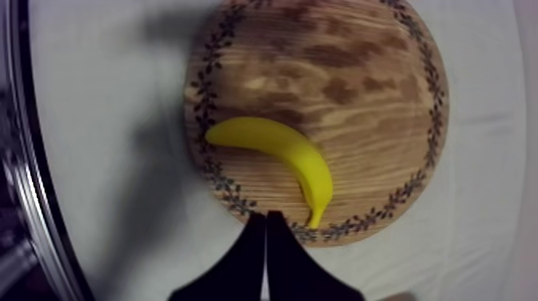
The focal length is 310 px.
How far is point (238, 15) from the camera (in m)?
0.272
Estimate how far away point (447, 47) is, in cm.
33.8
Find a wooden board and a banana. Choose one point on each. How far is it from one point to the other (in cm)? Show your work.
Wooden board: pixel (326, 66), depth ≈ 30.4 cm
Banana: pixel (250, 133), depth ≈ 26.8 cm
Difference in the image plane ≈ 10.1 cm
Depth difference = 30.4 − 26.8 = 3.6 cm
Distance = √(difference in the image plane² + depth difference²) = √(10.1² + 3.6²) = 10.7 cm
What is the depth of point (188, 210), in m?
0.296
